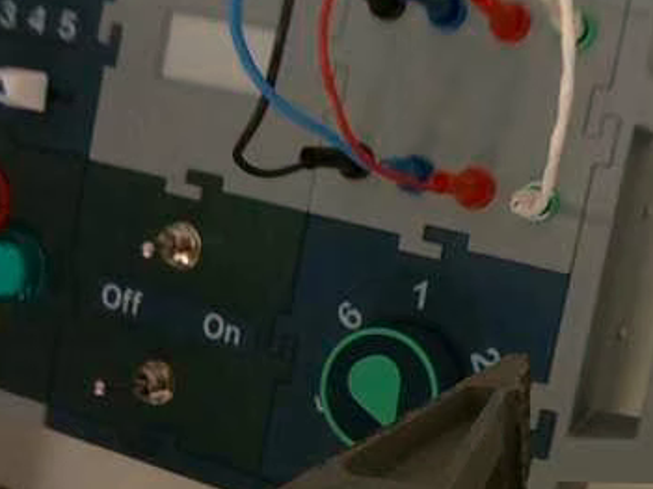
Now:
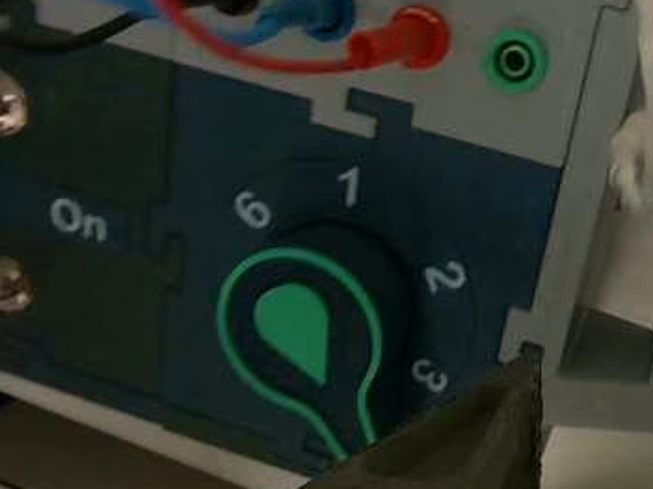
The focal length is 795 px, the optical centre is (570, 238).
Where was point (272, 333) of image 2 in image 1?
[358, 393]
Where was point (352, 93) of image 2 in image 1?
[427, 229]
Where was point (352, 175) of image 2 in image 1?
[423, 286]
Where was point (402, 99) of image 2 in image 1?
[461, 231]
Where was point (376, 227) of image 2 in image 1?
[437, 326]
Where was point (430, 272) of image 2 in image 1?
[474, 356]
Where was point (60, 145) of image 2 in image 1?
[217, 275]
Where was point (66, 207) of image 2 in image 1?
[214, 320]
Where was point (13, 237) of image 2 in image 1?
[172, 344]
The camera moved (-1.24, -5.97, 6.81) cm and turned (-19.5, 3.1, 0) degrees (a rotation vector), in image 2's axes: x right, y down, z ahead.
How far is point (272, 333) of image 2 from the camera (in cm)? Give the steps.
Match in image 1: (358, 393)
Lens distortion: small
Without the rotation = (358, 393) rotated by (19.5, -3.1, 0) degrees = (313, 120)
Shift in y = 120 - 333 = -213 px
Pixels from centre = 120 - 238 = -118 px
Depth = (focal length * move down - pixels from centre * move ahead) / shift = (795 * (-5.97) - (-118) * 6.81) / (-213) = (-4746.15 - (-803.58)) / (-213) = -3942.57 / (-213) = 18.5 cm
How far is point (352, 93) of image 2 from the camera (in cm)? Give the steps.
Match in image 1: (427, 229)
Lens distortion: small
Without the rotation = (427, 229) rotated by (19.5, -3.1, 0) degrees = (371, -56)
Shift in y = -56 - 93 = -149 px
Pixels from centre = -56 - 238 = -294 px
Depth = (focal length * move down - pixels from centre * move ahead) / shift = (795 * (-5.97) - (-294) * 6.81) / (-149) = (-4746.15 - (-2002.14)) / (-149) = -2744.01 / (-149) = 18.4 cm
